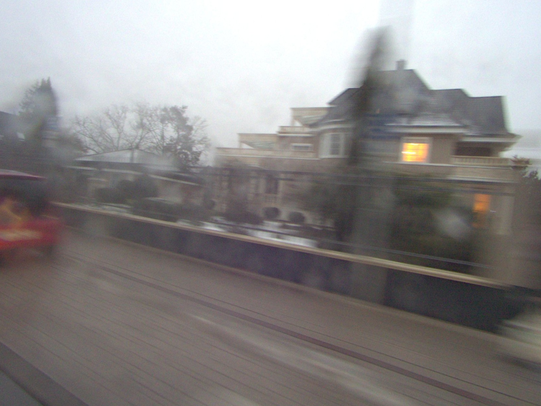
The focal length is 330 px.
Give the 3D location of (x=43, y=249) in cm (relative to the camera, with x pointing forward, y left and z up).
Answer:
(529, 376, -74)

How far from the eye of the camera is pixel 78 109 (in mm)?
10266

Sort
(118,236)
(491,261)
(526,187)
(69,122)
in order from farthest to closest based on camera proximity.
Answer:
(69,122)
(118,236)
(491,261)
(526,187)

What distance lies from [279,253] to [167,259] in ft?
8.16

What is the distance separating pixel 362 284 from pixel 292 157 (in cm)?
2362

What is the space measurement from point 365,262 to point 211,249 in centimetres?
329

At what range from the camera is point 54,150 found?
1009cm

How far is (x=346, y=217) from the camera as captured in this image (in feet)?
22.8

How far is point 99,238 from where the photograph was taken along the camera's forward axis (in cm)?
834

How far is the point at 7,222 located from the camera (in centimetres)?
481

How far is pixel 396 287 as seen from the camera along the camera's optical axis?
541 cm

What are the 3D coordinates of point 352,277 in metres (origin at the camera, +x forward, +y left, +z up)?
(5.73, -1.38, -1.22)

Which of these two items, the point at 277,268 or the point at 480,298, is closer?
the point at 480,298

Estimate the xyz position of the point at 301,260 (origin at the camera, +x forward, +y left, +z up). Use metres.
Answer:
(6.21, -0.57, -1.03)

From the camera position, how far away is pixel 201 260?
7.20 meters

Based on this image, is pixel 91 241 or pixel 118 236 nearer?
pixel 91 241

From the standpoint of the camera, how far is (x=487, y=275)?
543cm

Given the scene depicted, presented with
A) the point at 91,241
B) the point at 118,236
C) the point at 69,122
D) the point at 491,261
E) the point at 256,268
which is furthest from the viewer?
the point at 69,122

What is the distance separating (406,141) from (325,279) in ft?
8.43

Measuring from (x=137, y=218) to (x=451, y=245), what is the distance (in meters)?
6.89

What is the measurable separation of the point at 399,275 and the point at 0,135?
41800 millimetres

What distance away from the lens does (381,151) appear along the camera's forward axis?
525 centimetres
